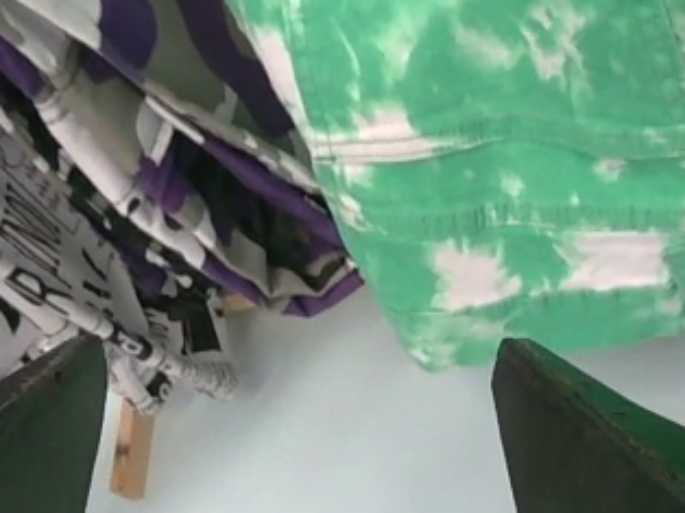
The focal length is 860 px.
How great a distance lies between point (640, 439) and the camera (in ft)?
0.320

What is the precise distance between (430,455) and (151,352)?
6.90 inches

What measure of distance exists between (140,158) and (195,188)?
1.24 inches

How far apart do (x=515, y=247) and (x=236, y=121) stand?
0.134 m

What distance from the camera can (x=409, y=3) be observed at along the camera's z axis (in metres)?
0.277

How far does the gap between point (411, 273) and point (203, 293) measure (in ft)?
0.663

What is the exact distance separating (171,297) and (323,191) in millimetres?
192

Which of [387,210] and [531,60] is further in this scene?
[387,210]

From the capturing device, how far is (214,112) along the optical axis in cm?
37.1

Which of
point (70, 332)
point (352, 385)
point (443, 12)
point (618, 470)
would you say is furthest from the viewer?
point (352, 385)

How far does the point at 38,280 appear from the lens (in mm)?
442

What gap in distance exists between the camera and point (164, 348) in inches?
20.06

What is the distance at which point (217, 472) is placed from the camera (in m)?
0.559

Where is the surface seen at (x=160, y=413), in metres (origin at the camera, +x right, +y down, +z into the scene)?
(-0.130, 0.111, 0.605)

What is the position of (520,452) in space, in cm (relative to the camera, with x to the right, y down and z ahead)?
(2.9, 3.1, 13.7)

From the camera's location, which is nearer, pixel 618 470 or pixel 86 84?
pixel 618 470

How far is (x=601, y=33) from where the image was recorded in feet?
0.894

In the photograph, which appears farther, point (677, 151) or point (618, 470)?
point (677, 151)

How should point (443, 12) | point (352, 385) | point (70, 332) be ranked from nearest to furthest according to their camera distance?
point (443, 12), point (70, 332), point (352, 385)

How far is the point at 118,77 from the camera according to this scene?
1.191 feet

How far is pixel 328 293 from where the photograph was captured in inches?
17.97

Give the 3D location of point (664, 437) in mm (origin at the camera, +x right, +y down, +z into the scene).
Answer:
(37, 21, 98)

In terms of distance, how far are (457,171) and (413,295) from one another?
8.6cm
